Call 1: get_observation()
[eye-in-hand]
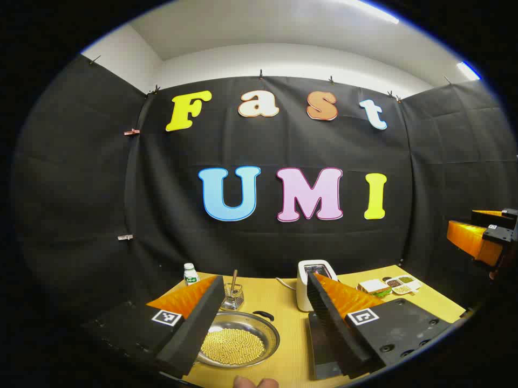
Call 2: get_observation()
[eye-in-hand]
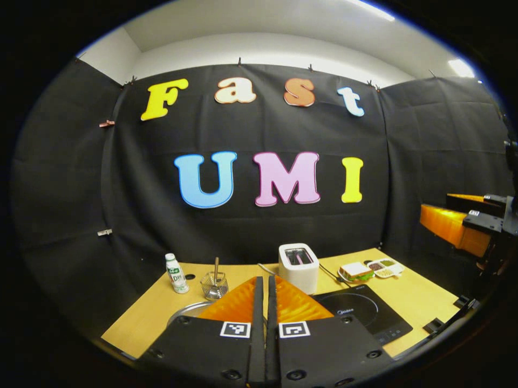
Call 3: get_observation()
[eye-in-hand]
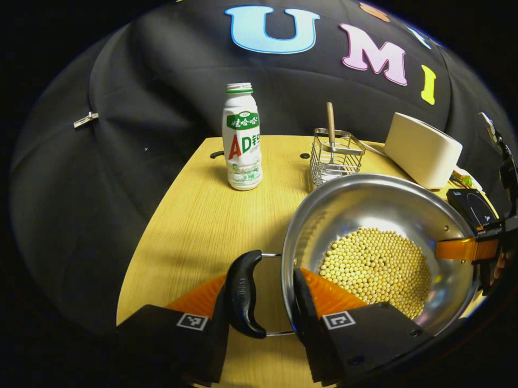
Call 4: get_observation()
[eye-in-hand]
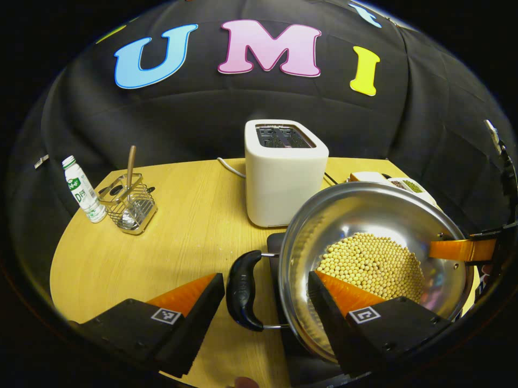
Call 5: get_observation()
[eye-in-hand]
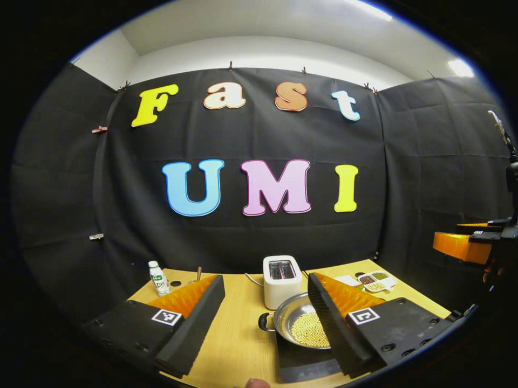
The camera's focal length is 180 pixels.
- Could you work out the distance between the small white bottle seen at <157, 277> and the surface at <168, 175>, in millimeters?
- approximately 572 mm
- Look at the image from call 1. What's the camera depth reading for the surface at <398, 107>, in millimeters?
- approximately 859 mm
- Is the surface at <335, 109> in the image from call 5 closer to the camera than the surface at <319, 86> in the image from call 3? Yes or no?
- no
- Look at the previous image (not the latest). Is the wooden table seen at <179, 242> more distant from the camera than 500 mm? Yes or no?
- no
